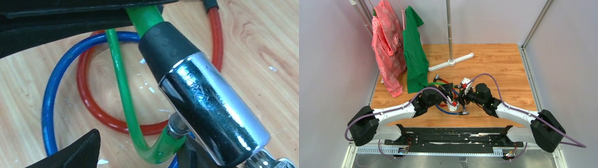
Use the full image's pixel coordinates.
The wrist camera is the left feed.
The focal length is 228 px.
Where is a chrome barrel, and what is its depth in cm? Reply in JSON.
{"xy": [214, 113], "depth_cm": 7.0}
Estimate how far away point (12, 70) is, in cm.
28.9
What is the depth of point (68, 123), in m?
0.264
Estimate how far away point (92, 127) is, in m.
0.262
